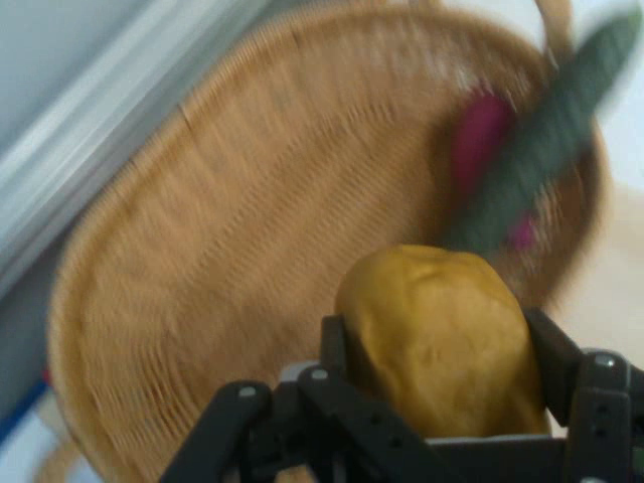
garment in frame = No.
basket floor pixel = column 252, row 263
